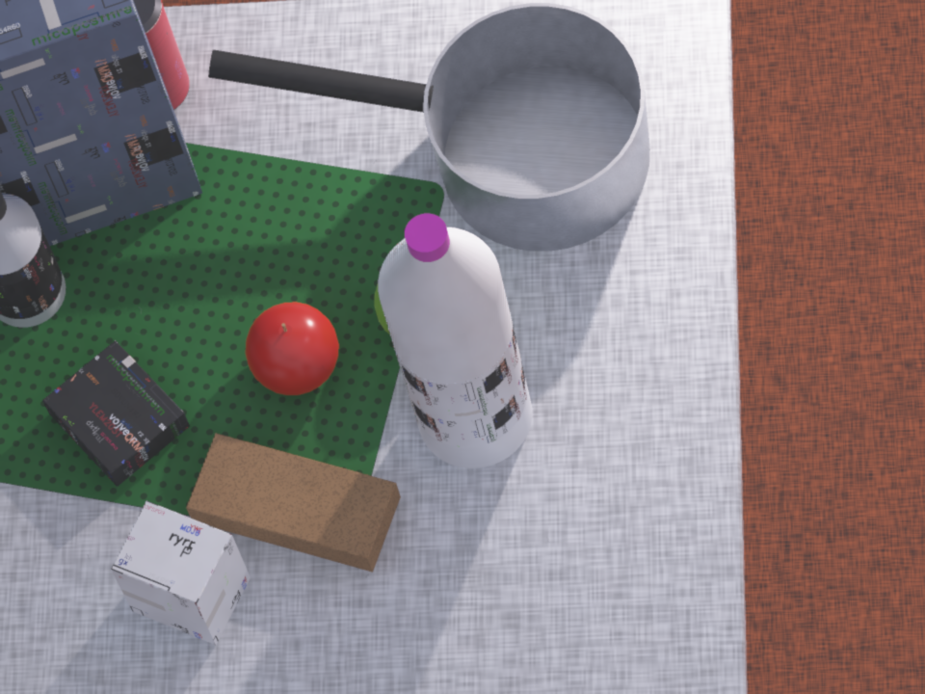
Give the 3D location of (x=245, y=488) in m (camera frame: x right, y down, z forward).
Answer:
(-0.164, 0.106, 3.030)

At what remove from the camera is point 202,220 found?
124.57 inches

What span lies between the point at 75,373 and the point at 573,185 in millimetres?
414

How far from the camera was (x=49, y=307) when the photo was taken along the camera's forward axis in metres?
3.131

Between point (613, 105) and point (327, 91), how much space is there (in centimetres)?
23.6

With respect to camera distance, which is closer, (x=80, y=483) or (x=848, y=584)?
(x=80, y=483)

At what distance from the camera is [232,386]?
310.0cm

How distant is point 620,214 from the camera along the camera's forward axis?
3.116 metres

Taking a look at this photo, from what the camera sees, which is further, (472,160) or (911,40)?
(911,40)

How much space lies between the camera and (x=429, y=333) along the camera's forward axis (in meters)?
2.838

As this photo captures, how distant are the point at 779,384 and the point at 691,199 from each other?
91.9 cm

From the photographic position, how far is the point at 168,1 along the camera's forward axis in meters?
4.291

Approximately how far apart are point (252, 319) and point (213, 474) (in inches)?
5.80

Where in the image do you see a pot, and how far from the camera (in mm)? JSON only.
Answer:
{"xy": [512, 120], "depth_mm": 3168}

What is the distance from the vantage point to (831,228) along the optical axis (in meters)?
4.088

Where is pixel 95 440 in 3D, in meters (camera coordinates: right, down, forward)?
(-0.279, 0.072, 3.063)

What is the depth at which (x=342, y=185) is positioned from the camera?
10.377 feet

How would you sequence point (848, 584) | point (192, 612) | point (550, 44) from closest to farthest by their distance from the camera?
point (192, 612) → point (550, 44) → point (848, 584)
